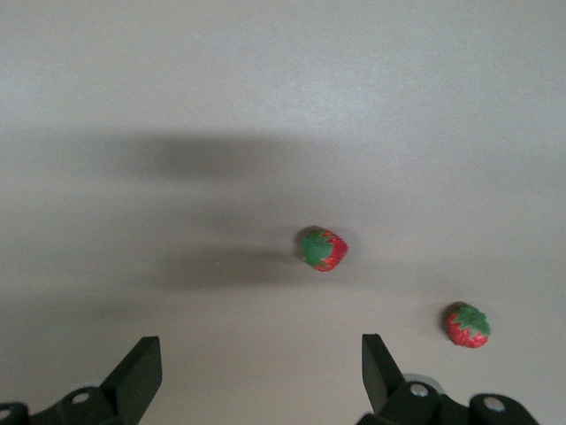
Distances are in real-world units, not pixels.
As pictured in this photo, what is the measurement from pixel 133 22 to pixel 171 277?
188 millimetres

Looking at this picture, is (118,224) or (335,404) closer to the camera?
(118,224)

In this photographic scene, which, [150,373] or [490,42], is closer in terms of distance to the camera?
[150,373]

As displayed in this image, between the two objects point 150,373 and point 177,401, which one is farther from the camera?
point 177,401

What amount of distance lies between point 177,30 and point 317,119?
4.47 inches

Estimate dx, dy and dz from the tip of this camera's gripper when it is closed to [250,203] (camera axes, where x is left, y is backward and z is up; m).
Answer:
(0.016, -0.100, 0.068)

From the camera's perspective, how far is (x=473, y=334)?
266 mm

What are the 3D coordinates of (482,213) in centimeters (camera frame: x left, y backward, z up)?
(-15.6, -27.0, 0.0)

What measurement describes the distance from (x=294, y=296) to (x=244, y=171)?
11.0cm

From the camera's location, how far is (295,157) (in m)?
0.26

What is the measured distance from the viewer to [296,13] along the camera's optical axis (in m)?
0.23

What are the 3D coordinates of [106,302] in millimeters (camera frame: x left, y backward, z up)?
(148, -282, -73)

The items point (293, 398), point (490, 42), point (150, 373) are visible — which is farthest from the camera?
point (293, 398)

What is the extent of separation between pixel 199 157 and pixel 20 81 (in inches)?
5.21

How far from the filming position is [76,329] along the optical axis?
28.7 centimetres

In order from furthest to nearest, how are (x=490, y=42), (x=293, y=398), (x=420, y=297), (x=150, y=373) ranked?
(x=293, y=398) > (x=420, y=297) > (x=490, y=42) > (x=150, y=373)

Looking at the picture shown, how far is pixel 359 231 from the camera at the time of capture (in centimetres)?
27.2

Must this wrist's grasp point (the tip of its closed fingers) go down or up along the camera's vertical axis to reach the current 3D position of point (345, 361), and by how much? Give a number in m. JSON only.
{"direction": "down", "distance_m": 0.071}

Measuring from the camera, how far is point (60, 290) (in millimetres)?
278

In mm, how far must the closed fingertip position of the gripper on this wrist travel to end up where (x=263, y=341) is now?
140

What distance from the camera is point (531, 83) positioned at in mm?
246

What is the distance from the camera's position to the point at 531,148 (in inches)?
10.13

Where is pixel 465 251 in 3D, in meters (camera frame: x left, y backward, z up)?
(-0.147, -0.278, -0.030)

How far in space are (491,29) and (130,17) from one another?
0.815 ft

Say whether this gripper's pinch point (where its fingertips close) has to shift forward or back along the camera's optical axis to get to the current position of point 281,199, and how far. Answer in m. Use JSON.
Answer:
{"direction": "forward", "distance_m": 0.100}

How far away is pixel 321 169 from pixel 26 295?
26.0 centimetres

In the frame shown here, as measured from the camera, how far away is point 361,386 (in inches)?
12.15
